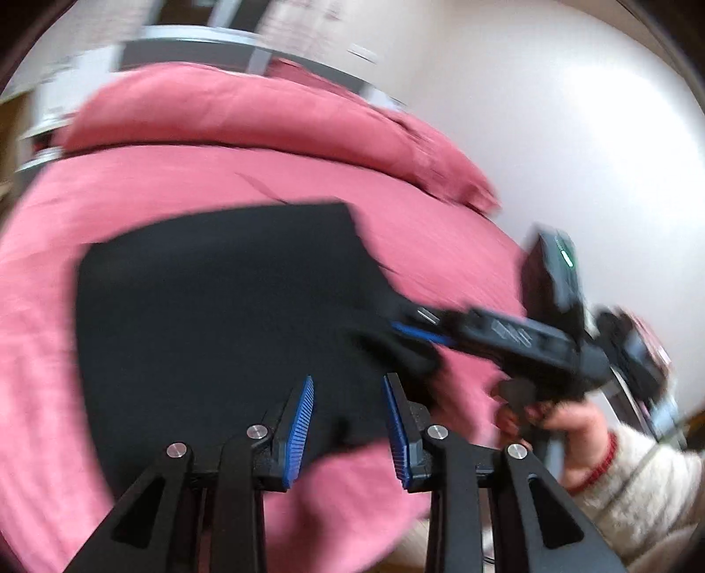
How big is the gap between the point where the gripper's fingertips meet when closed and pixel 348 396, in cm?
10.5

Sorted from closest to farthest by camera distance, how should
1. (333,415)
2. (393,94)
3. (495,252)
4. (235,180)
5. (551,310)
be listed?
(551,310) < (333,415) < (235,180) < (495,252) < (393,94)

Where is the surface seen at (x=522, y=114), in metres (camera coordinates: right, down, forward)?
(1.140, -1.247, 1.117)

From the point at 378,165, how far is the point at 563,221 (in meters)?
1.149

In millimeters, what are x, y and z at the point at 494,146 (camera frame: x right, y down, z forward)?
(991, -1081, 1366)

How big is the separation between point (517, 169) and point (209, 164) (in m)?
1.681

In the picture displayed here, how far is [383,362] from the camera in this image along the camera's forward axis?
25.7 centimetres

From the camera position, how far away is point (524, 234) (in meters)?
1.317

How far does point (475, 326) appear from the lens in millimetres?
140

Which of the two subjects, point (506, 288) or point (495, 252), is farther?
point (495, 252)

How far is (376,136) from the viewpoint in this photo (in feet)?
2.351

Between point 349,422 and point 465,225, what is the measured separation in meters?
0.798

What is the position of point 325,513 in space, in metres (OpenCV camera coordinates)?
(-0.016, 0.158, 0.164)

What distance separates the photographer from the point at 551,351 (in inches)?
4.85

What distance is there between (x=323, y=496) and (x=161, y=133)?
72.9 centimetres

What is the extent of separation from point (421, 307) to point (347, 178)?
1.895ft

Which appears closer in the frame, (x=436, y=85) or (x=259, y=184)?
(x=259, y=184)

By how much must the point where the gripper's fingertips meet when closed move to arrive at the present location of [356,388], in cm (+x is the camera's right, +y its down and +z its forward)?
(1.0, 3.7, 10.4)

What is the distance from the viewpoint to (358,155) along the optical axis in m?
0.729

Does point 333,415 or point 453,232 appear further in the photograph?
point 453,232

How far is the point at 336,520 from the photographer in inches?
6.37

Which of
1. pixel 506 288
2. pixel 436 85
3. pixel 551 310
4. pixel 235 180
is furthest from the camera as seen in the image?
pixel 436 85

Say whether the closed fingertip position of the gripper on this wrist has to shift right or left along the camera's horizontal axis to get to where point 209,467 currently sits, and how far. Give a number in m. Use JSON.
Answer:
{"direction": "left", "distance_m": 0.040}

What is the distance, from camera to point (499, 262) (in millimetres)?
705

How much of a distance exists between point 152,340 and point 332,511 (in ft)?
0.654

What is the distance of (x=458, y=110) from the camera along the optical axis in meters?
1.525

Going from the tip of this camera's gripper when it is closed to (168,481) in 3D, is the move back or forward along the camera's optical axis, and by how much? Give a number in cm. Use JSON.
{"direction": "back", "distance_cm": 8.0}
